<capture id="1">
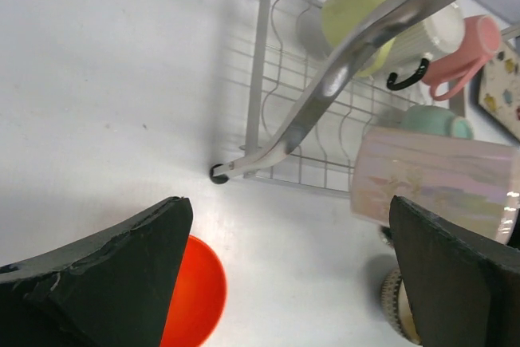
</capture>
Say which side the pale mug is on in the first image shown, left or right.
Right
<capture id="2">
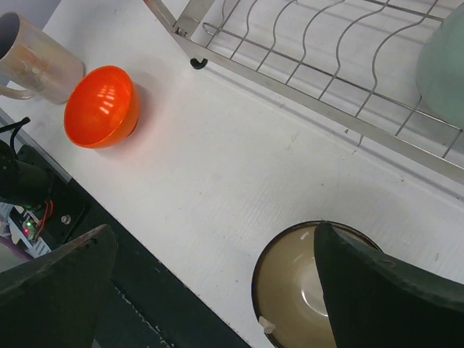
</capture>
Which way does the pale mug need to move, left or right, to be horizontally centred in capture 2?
Right
